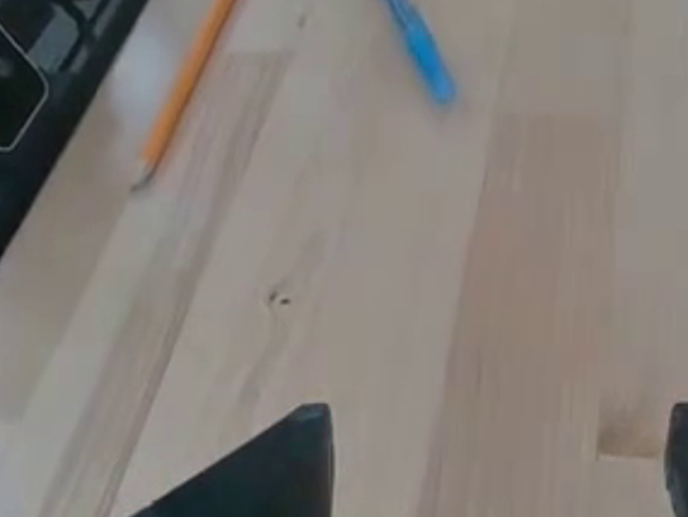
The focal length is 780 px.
How far off is the surface at [414, 27] from whoever took this picture?
Answer: Estimated at 325 millimetres.
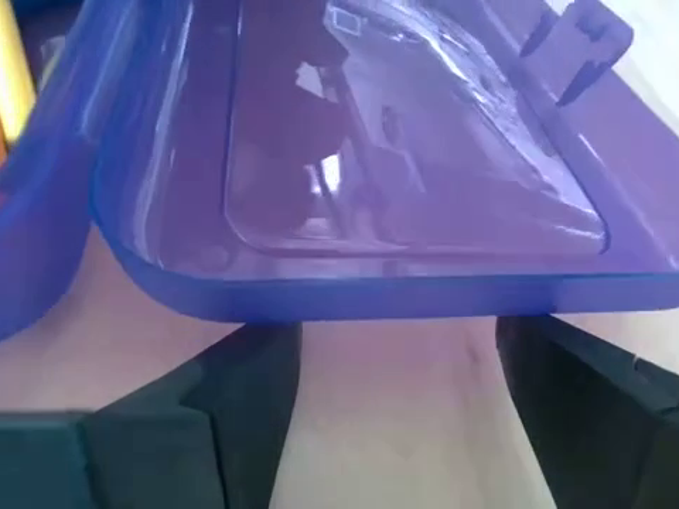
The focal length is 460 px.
How far off is the surface at [227, 351] from whoever took this picture?
Answer: Estimated at 80 millimetres.
